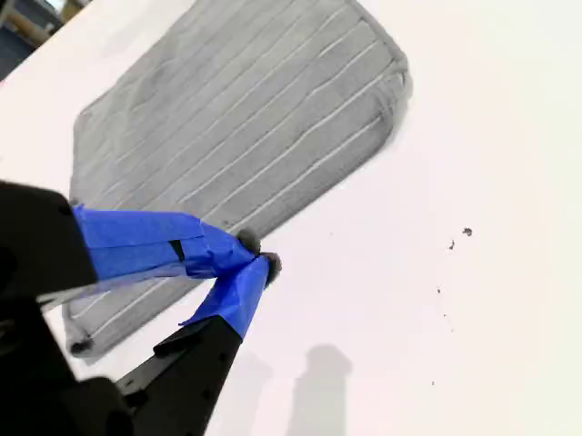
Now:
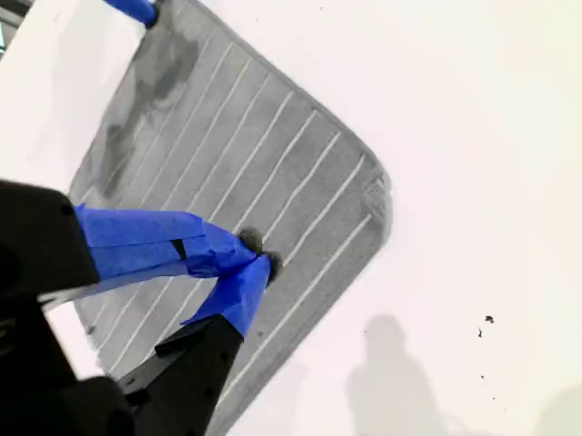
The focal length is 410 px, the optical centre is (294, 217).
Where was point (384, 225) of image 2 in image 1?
[389, 130]
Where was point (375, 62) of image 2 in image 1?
out of view
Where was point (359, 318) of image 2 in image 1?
[331, 215]
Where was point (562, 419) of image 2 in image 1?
[518, 348]
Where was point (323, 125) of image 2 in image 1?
[365, 35]
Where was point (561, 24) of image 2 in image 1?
out of view
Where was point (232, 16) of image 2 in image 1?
out of view
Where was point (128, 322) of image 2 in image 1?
[109, 193]
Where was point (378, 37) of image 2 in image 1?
out of view
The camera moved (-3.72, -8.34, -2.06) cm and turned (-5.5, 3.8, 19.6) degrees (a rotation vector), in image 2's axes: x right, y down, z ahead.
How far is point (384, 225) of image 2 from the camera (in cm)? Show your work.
In image 1: (389, 130)
Lens distortion: small
Corrected for the turn = (389, 130) rotated by (5.5, -3.8, -19.6) degrees = (322, 67)
Shift in y = 67 - 225 = -158 px
Pixels from centre = 67 - 217 = -150 px
Depth = (focal length * move down - pixels from centre * move ahead) / shift = (410 * (-8.34) - (-150) * (-2.06)) / (-158) = (-3419.4 - 309) / (-158) = -3728.4 / (-158) = 23.6 cm
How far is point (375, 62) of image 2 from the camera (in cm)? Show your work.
In image 1: out of view, so can't triangulate
Depth by eye: about 25.2 cm
